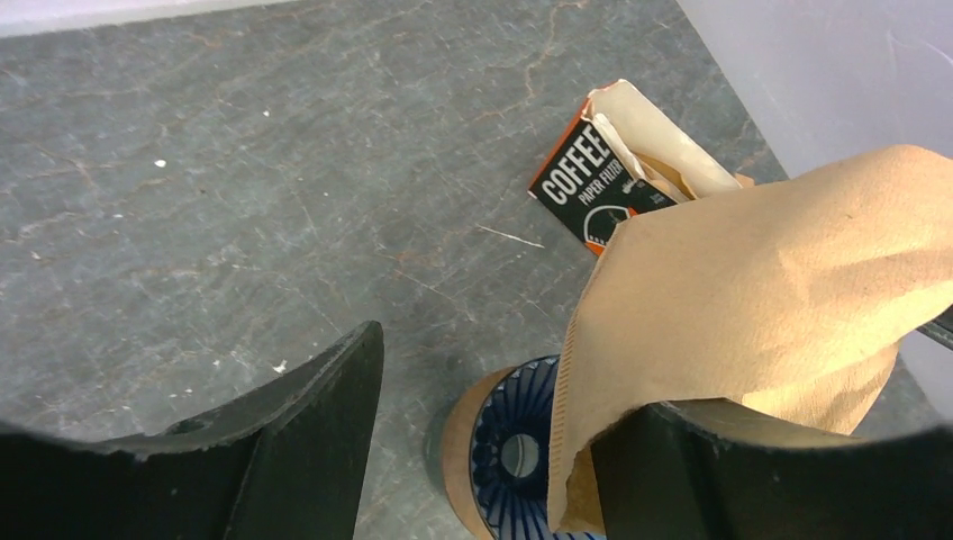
For the fingers to line up with the brown paper coffee filter at pixel [762, 287], the hand should shift 6.2 cm right.
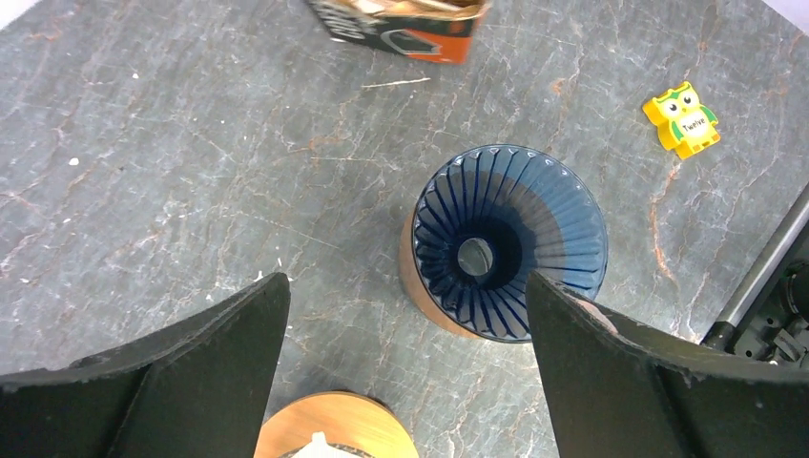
For the fingers to line up with the filter at pixel [507, 221], the hand should shift 6.0 cm right.
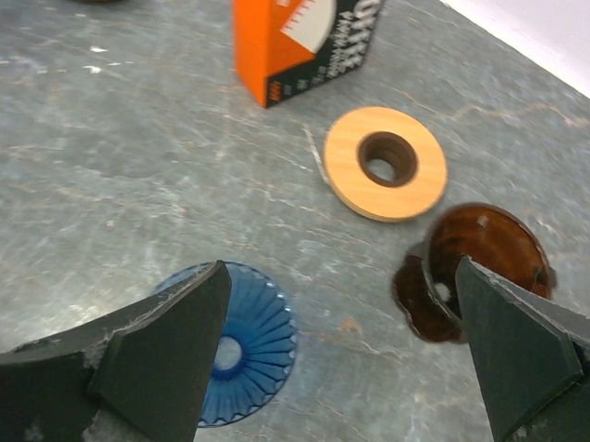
For the fingers to line up with the round wooden collar at pixel [374, 134], the hand should shift 2.8 cm right.
